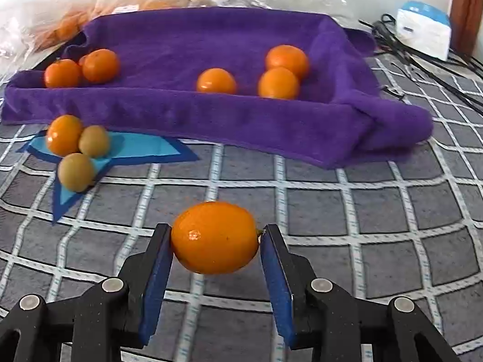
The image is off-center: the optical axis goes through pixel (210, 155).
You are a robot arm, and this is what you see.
x, y, z in cm of the blue star relative to the camera (x right, y up, z forward)?
(-6.8, 0.8, 21.1)

